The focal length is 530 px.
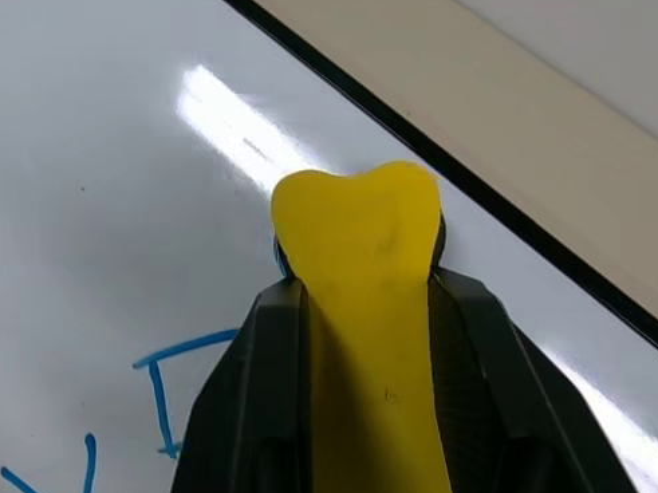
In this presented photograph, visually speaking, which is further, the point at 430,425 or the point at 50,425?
the point at 50,425

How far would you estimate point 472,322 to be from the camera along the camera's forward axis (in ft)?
0.25

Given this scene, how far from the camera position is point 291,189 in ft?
0.33

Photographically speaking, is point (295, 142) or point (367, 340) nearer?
point (367, 340)

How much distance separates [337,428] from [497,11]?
10.6 centimetres

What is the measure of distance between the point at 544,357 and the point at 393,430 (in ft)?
0.10

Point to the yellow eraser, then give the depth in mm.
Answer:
[369,326], 94 mm

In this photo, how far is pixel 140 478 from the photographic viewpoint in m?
0.12

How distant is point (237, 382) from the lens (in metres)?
0.07

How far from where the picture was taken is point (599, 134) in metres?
0.12

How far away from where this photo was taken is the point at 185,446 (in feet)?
0.21

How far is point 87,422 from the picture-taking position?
0.12 m

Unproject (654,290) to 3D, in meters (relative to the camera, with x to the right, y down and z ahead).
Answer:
(0.069, 0.009, 0.114)

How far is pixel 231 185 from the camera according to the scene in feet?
0.41

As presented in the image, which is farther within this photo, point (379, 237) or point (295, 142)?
point (295, 142)

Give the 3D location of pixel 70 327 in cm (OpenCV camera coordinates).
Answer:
(-6.2, 2.0, 12.5)

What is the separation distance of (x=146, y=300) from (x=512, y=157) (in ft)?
0.30
